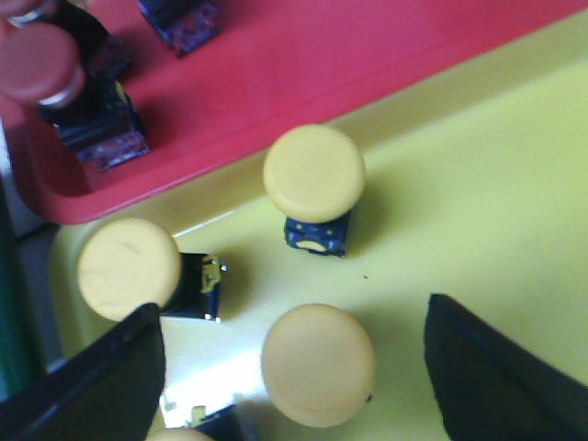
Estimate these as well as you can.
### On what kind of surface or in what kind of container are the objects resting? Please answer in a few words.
In coloured plastic trays

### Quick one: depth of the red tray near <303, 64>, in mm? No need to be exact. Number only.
270

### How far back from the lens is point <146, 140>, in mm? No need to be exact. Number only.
257

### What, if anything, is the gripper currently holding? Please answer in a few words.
Nothing

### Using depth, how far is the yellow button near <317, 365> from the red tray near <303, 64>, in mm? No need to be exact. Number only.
183

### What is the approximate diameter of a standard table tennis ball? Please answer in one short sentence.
A standard table tennis ball is 40 millimetres in diameter.

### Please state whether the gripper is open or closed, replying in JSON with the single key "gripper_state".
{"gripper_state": "open"}

